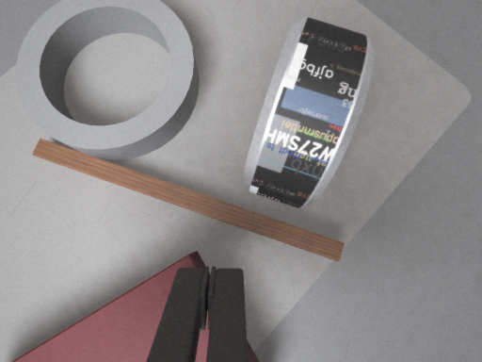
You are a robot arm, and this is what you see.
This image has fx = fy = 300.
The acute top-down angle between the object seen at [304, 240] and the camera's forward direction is 72°.
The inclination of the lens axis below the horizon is 80°.
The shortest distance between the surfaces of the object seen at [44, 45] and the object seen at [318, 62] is 4.7 cm.
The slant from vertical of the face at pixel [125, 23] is 0°.
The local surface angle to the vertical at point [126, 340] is 90°.
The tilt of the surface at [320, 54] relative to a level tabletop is 10°.
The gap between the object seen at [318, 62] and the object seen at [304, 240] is 1.6 cm.
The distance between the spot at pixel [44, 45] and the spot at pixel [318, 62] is 16.3 cm.
